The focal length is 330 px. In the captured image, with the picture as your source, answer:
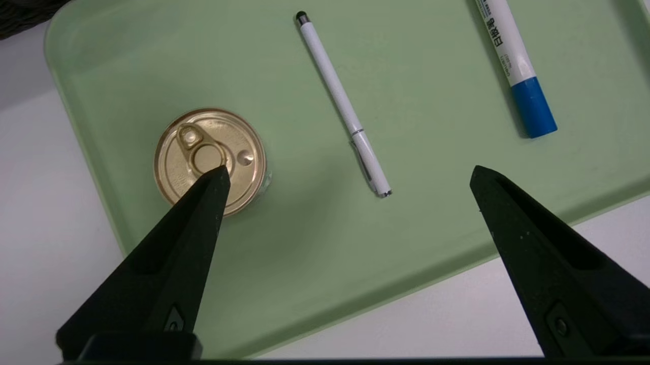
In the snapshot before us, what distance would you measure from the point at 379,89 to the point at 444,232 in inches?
4.28

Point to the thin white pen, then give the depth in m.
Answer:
(342, 102), 0.223 m

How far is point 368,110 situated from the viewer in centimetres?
22.8

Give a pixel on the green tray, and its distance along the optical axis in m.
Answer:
(314, 264), 0.225 m

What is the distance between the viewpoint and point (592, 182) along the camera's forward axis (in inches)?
8.72

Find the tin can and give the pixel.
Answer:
(209,160)

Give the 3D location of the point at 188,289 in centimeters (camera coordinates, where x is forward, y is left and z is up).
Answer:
(8.4, 3.5, -2.7)

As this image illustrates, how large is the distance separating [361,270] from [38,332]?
231 mm

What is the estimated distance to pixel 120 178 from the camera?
0.229 m

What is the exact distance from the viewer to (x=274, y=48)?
23.0cm

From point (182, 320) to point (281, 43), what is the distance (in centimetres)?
20.1

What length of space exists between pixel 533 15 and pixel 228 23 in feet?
0.703

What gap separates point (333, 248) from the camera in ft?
0.738

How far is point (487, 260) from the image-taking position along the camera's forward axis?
0.218m

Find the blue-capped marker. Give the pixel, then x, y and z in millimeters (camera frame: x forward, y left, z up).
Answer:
(513, 65), at (213, -124, 78)

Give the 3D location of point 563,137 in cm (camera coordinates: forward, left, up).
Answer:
(22.3, -16.5, 3.3)

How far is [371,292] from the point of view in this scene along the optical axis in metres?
0.223

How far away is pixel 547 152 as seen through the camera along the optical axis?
223 millimetres
